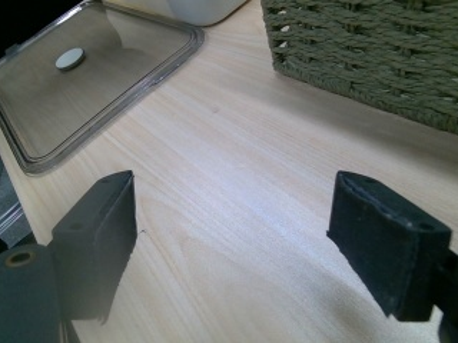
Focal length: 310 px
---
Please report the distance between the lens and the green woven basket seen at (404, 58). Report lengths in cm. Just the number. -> 15.1
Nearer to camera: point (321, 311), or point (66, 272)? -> point (66, 272)
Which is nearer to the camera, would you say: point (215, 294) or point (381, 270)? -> point (381, 270)
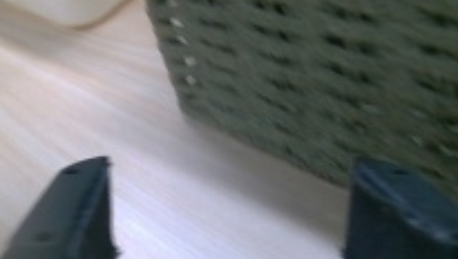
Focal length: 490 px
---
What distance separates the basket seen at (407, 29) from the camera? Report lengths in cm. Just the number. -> 13.2
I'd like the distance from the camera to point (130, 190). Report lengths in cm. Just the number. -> 21.4
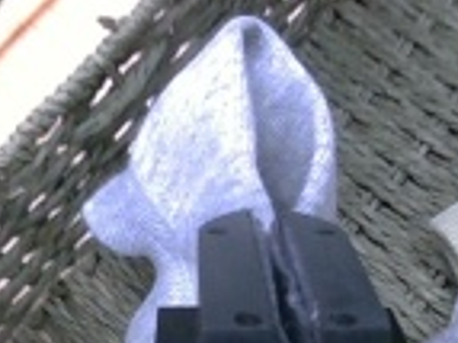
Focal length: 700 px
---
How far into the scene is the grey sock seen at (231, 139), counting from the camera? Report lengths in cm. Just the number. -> 13.1
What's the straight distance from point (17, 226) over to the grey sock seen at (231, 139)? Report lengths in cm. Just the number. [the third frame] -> 7.5
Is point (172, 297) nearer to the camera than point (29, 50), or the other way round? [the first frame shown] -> point (172, 297)
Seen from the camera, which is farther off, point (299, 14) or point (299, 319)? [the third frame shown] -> point (299, 14)
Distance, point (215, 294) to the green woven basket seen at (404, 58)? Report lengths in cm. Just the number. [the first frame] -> 14.2
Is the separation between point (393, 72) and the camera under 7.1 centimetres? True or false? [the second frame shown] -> False
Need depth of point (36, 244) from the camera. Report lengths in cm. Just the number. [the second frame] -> 6.7
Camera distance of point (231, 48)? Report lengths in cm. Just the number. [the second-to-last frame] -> 18.2
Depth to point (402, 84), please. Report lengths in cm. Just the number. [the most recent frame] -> 21.1
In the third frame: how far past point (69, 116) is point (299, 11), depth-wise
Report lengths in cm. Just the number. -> 4.7
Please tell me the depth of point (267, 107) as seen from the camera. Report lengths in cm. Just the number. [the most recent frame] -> 14.5
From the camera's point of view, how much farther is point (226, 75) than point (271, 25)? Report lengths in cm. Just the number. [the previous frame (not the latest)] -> 3.4
